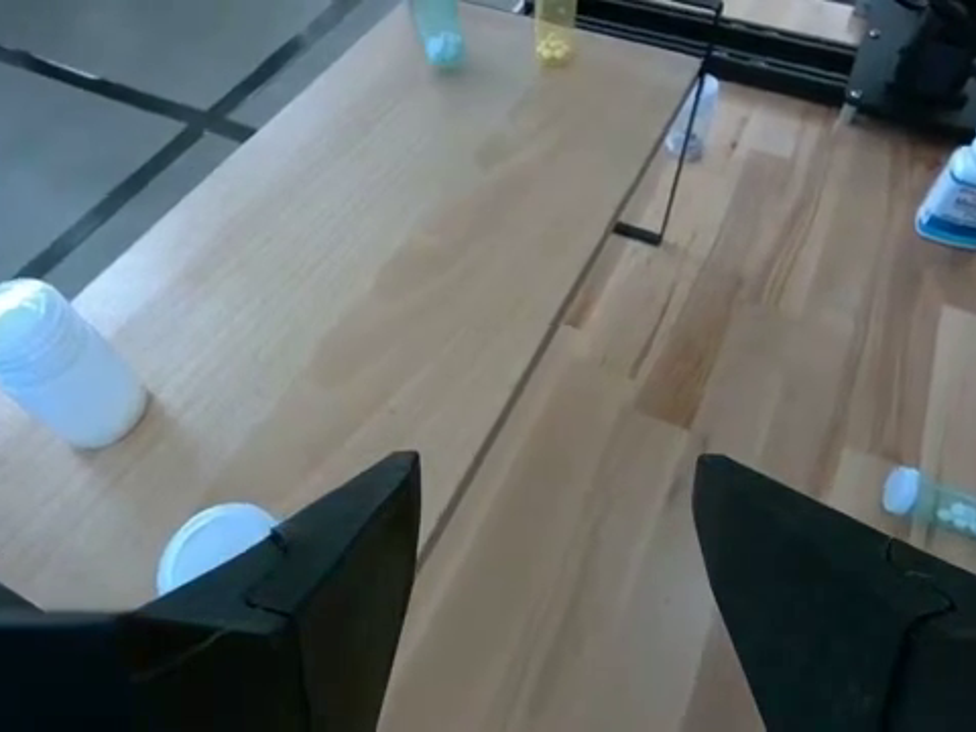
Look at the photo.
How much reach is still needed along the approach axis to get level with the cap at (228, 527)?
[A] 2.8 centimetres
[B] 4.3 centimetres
B
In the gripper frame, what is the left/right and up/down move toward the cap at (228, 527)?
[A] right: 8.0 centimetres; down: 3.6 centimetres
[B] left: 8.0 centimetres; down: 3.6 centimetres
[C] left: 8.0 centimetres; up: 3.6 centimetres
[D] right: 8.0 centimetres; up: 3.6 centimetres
B
